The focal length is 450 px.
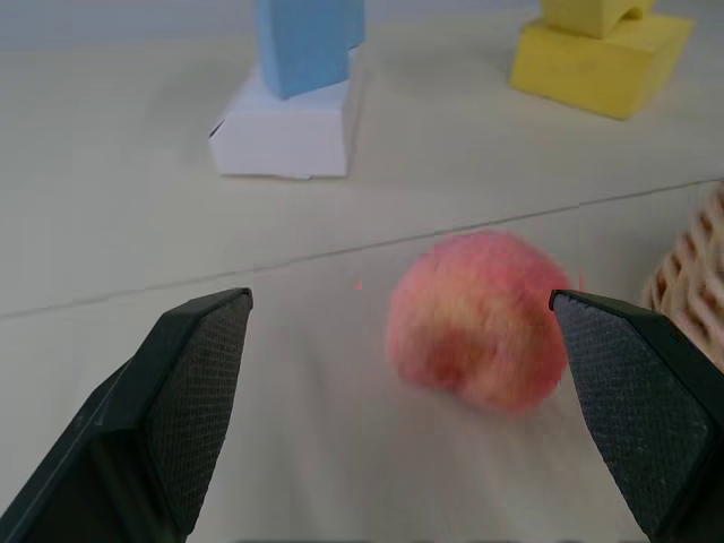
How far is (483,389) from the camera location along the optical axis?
0.14m

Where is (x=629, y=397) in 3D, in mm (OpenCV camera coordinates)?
(44, 21, 73)

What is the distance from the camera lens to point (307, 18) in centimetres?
25.0

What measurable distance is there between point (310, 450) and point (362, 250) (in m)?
0.11

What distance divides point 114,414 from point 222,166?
0.766 ft

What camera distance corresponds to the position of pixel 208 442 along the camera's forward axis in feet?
0.25

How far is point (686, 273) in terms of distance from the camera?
144 mm

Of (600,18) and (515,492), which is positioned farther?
(600,18)

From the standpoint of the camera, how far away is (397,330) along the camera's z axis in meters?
0.15

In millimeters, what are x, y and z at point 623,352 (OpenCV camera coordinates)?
(44, 14, 75)

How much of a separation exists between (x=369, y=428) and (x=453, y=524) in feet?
0.13

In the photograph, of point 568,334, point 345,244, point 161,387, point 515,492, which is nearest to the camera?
point 161,387

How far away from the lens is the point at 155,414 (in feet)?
0.20

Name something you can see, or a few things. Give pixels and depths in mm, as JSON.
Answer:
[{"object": "peach", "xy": [477, 319], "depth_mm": 133}]

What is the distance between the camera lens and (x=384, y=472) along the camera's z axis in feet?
0.47

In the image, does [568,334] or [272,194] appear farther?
[272,194]

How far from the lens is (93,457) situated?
2.18 inches

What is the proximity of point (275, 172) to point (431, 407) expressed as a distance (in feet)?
0.57
